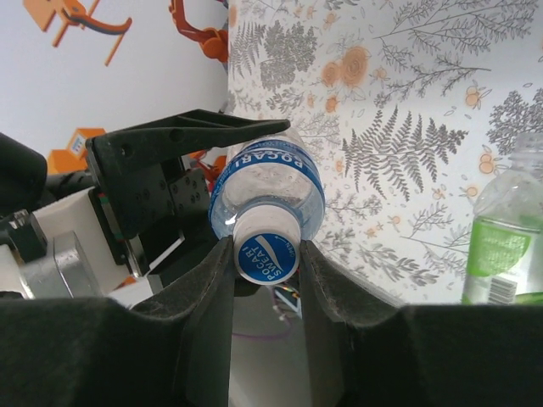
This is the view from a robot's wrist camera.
how far is the hand from the cap at column 265, row 252 at the finger tips
Give it in mm.
7 millimeters
